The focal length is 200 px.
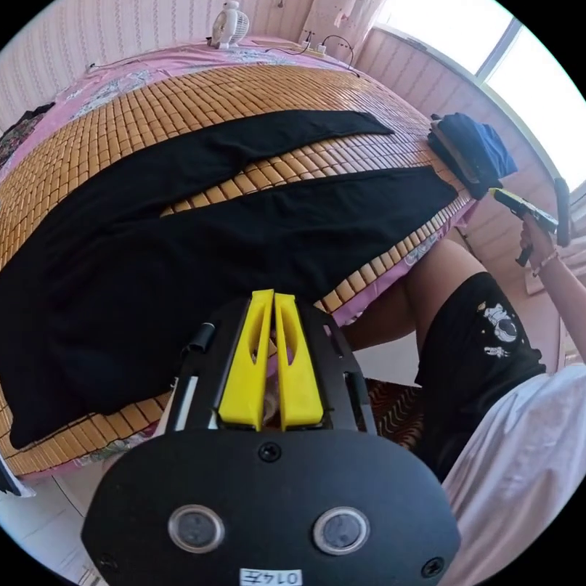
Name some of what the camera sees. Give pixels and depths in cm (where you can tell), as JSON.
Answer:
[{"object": "bamboo mat", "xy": [217, 92]}, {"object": "black long pants", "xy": [166, 241], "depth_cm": 20.3}]

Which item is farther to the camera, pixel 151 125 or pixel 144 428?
pixel 151 125

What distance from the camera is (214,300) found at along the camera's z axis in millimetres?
207

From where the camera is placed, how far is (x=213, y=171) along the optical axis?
0.259 m

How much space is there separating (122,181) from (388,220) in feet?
1.433

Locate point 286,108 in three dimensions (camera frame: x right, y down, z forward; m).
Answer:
(-0.006, -0.438, 0.365)

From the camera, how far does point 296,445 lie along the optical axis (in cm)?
4.8

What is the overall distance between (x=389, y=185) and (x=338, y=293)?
262 millimetres

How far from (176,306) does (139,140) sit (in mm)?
362

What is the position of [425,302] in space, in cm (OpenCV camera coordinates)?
(25.8, 1.9, 35.0)

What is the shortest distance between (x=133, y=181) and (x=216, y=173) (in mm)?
134

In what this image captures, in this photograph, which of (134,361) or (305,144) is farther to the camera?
(305,144)

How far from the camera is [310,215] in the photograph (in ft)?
0.876

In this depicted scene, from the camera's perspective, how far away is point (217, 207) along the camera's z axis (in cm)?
23.5

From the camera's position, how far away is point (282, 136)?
1.037 feet

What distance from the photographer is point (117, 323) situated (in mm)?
166

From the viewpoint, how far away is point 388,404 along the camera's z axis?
343 millimetres

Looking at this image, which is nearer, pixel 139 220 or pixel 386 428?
pixel 139 220
